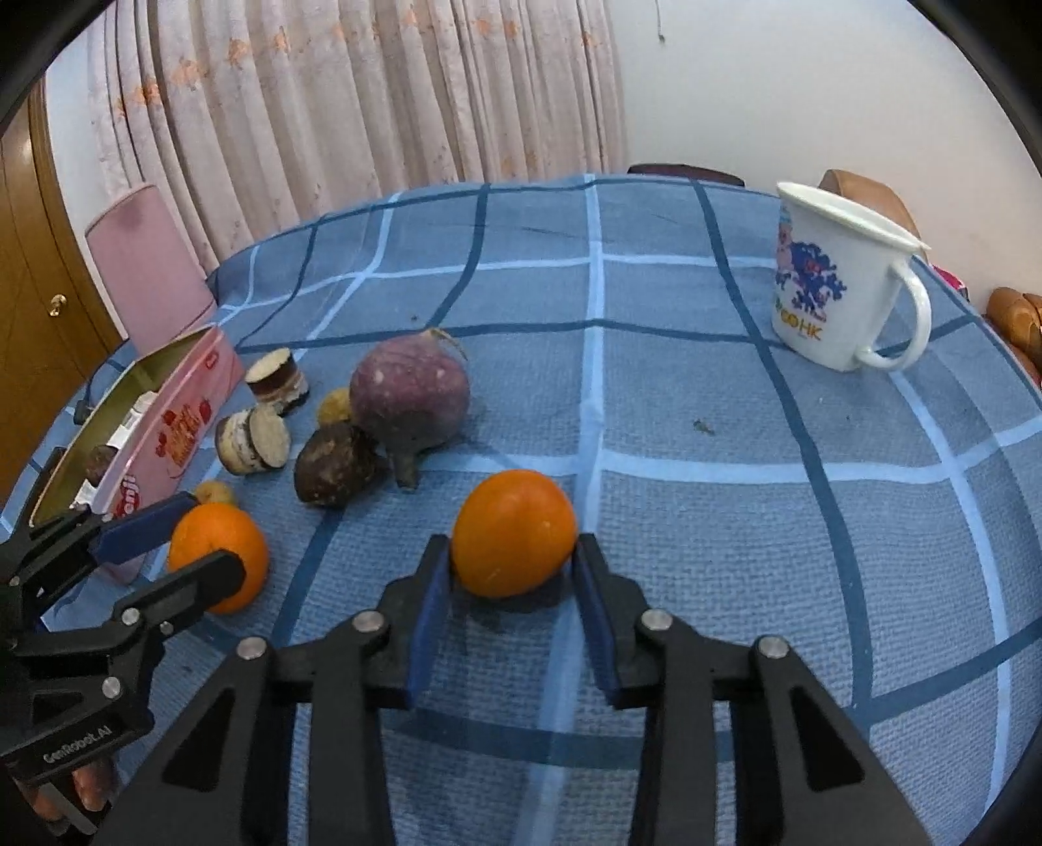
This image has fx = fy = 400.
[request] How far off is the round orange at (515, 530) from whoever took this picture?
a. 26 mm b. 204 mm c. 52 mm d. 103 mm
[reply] d
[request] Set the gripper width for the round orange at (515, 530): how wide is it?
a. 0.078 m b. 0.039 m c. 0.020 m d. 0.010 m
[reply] b
